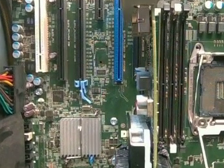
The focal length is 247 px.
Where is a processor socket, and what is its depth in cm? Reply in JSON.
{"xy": [221, 87], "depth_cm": 27.4}
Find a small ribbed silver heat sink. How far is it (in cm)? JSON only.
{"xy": [79, 136], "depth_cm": 27.1}
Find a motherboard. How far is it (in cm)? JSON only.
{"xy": [85, 108], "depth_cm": 27.2}
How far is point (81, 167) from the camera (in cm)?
27.9
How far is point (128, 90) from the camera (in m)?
0.273
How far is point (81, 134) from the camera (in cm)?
27.1
